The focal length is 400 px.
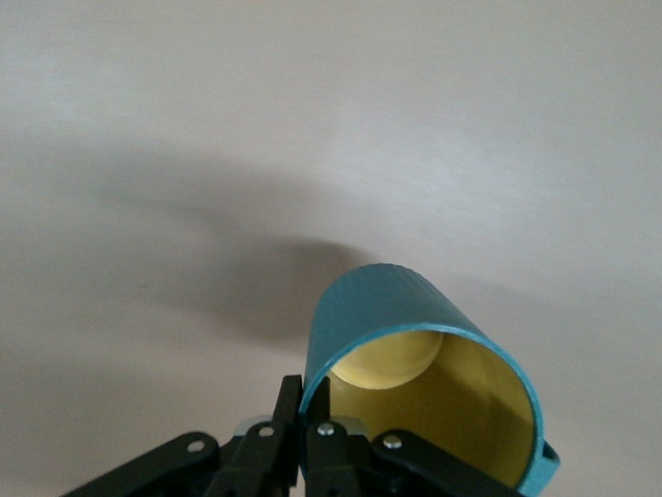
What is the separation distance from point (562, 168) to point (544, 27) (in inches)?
3.78

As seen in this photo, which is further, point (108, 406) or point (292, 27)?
point (108, 406)

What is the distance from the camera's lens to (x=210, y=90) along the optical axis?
0.917ft

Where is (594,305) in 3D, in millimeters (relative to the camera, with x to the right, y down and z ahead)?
(199, 43, 304)

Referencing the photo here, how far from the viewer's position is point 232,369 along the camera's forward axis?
317 mm

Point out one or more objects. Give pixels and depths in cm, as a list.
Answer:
- cup [408,316]: 13.6 cm

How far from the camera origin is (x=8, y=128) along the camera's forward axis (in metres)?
0.286

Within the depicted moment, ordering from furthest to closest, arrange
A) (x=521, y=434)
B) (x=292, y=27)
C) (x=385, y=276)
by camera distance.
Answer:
(x=292, y=27)
(x=385, y=276)
(x=521, y=434)

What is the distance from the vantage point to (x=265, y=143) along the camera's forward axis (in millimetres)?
286

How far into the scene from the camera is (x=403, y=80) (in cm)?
27.7

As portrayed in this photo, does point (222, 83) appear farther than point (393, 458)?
Yes

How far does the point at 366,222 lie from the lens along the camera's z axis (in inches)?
11.60

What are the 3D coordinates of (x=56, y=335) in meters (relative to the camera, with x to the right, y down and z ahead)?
(-0.220, 0.068, 0.314)

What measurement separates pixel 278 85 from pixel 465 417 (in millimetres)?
236

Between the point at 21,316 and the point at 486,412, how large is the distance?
342mm

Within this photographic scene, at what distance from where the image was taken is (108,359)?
0.317m

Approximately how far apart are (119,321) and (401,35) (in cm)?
29.7

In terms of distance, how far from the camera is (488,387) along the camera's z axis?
0.173 m
